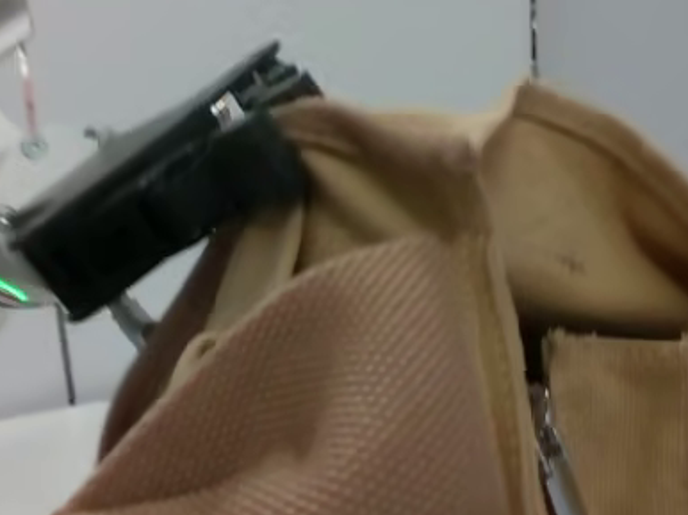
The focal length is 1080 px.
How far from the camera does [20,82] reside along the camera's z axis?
0.785 meters

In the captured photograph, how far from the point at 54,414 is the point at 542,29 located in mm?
497

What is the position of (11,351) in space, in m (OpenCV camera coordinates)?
(-0.249, 0.070, 0.827)

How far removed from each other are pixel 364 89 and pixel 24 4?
19.89 inches

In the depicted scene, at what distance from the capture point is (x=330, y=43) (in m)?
0.852

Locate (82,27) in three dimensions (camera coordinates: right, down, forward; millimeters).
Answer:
(-190, -168, 787)

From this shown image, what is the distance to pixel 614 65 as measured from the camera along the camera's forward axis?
81.9cm

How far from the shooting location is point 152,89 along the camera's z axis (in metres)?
0.817

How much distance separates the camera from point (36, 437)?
801 mm

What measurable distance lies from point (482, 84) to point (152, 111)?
10.94 inches

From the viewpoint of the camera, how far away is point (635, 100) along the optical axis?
0.806 meters

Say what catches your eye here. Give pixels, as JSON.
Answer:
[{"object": "bag", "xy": [394, 378]}]

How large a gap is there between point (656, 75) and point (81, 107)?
1.393 ft

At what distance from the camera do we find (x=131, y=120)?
0.817m

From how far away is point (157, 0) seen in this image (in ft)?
2.621
